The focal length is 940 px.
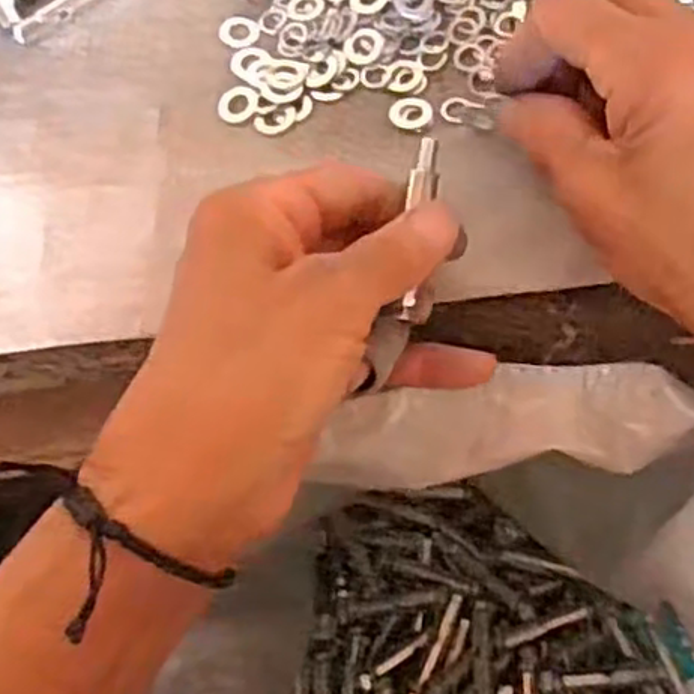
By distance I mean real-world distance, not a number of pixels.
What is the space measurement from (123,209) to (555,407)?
16.3 centimetres

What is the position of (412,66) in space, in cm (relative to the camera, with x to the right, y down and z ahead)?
(2.5, -10.6, 34.5)

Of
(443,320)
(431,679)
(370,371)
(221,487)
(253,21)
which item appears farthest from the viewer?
(431,679)

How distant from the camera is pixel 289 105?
34.6cm

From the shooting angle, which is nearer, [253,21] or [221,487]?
[221,487]

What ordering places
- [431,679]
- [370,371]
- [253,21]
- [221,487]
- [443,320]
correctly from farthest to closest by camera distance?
[431,679] > [253,21] > [443,320] > [370,371] > [221,487]

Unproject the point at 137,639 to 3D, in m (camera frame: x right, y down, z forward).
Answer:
(-0.051, 0.070, 0.244)

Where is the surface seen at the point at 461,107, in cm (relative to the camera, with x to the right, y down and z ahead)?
(4.2, -8.8, 33.5)

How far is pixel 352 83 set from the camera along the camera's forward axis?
34.6 centimetres

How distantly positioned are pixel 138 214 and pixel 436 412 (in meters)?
0.125

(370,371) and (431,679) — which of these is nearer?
(370,371)

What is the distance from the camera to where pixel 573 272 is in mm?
318

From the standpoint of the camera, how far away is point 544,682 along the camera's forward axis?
1.449ft

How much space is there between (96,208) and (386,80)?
0.378 feet

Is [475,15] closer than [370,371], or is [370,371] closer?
[370,371]

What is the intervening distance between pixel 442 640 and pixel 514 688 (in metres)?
0.041

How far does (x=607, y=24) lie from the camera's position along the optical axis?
0.258 meters

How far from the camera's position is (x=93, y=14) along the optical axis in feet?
1.213

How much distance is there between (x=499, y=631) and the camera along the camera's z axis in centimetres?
47.3

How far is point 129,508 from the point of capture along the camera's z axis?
0.227 m

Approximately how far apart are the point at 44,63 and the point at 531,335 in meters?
0.216

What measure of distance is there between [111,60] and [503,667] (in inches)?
12.91

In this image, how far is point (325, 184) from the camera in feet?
0.916
